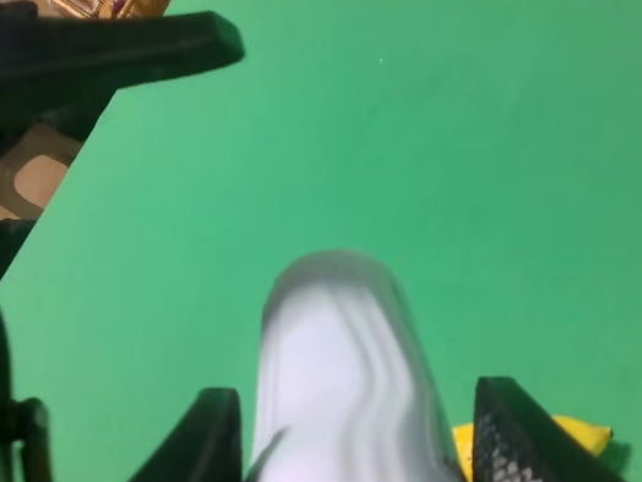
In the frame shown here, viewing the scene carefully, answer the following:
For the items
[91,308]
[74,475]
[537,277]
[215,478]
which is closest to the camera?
[215,478]

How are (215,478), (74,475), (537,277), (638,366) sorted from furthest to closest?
(74,475) > (537,277) > (638,366) > (215,478)

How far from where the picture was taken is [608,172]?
0.341m

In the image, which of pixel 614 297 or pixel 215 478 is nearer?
pixel 215 478

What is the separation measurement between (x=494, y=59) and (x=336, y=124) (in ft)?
0.364

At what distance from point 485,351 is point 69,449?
31.7 cm

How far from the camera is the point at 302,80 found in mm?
518

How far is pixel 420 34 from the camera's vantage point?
0.460 m

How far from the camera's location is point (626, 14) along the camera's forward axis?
1.211 feet

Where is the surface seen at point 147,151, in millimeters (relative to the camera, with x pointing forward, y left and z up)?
(609, 142, 74)

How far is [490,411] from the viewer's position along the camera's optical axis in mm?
103

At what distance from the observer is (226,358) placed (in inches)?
17.87

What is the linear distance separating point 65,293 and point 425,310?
0.342m

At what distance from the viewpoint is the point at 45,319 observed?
1.979 ft

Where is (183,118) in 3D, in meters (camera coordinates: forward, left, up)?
(0.595, 0.111, 0.099)

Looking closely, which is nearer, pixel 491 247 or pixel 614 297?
pixel 614 297

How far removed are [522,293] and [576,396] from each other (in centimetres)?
5.4

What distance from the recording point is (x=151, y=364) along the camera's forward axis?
1.629ft

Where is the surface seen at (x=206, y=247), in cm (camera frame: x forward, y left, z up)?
(51.0, 7.9, -0.4)

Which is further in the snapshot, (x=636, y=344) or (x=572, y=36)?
(x=572, y=36)

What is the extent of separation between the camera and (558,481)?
0.084 m

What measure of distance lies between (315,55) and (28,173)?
1201mm

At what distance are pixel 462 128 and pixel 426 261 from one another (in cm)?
8.0
